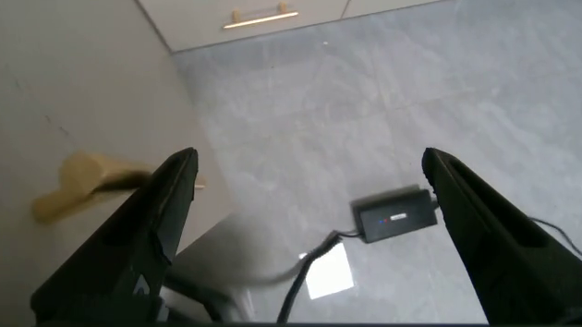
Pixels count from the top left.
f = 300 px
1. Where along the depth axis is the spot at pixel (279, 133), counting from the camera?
806 mm
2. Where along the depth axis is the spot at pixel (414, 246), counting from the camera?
839 mm
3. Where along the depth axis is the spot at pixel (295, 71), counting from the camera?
838 mm
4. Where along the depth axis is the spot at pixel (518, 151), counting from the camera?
920 mm
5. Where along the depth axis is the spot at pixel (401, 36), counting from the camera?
891 mm
